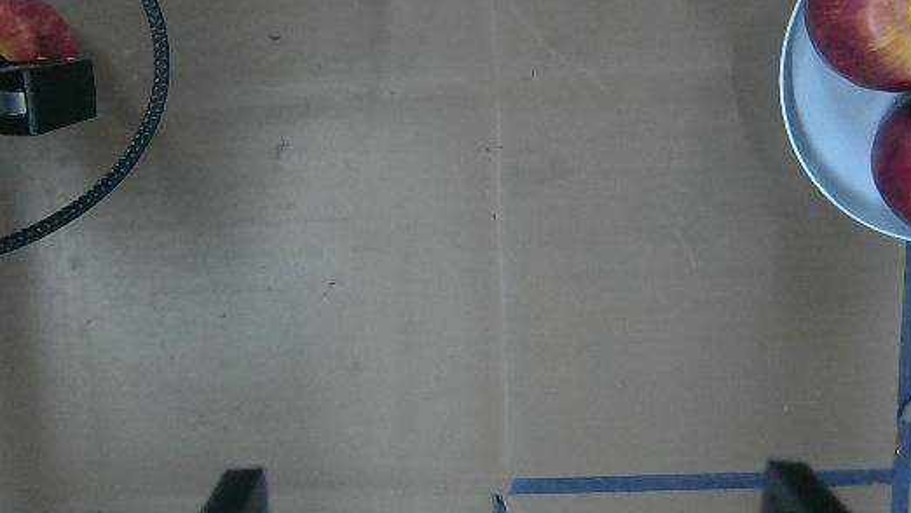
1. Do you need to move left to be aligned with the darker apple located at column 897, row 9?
no
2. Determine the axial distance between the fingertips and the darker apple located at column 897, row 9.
216 mm
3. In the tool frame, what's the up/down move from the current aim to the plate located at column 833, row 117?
up: 70 mm
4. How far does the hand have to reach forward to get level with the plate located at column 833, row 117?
279 mm
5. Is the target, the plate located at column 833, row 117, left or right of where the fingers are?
right
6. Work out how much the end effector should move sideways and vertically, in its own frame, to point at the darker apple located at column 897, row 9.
right: 186 mm / up: 119 mm
